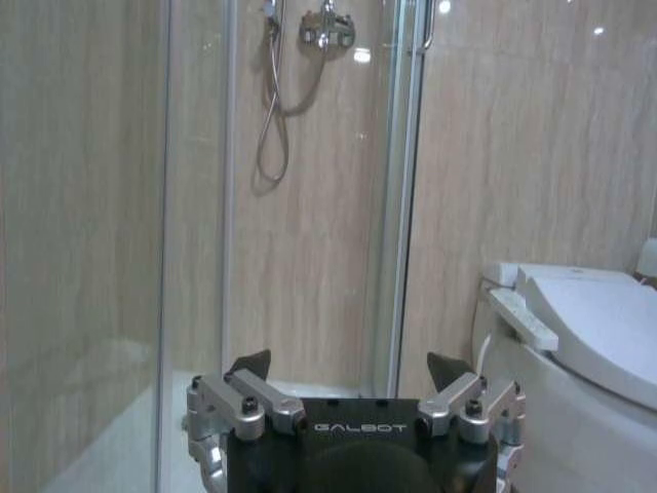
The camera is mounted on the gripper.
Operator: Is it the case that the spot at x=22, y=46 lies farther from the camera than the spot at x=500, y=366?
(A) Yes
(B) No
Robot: B
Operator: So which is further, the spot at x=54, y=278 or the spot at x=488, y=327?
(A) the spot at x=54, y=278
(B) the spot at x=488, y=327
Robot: B
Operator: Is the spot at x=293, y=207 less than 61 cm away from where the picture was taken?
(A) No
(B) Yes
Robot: A
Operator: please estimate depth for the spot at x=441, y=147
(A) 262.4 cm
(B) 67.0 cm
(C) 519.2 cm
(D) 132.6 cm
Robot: D
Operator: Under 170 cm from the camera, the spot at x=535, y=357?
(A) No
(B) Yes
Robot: B
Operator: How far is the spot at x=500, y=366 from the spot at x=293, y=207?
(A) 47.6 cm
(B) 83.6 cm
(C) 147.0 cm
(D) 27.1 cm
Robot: B
